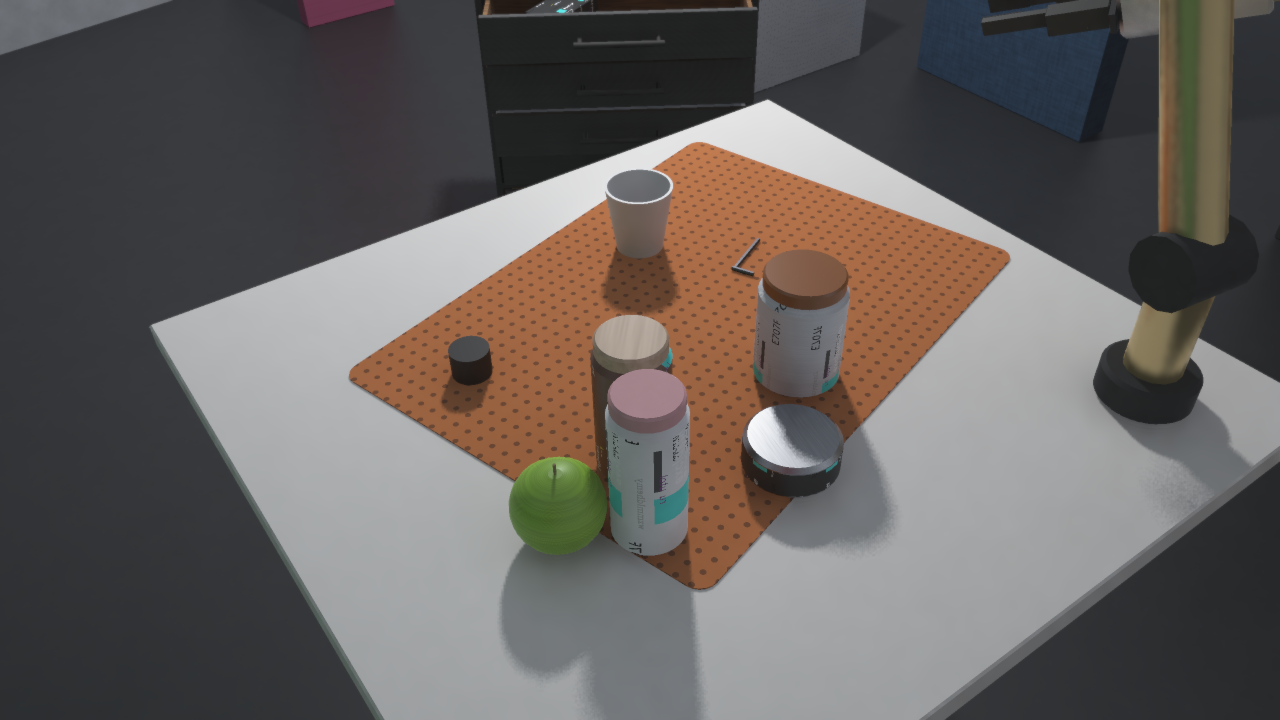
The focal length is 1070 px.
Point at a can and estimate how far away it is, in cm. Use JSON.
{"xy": [792, 450], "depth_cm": 88.5}
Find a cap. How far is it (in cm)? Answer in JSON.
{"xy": [470, 360], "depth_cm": 99.0}
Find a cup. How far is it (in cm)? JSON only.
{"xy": [642, 218], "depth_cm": 112.1}
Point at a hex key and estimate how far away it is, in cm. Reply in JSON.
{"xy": [743, 258], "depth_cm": 115.3}
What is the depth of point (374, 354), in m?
1.044
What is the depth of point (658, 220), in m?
1.132
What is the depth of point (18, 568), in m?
1.623
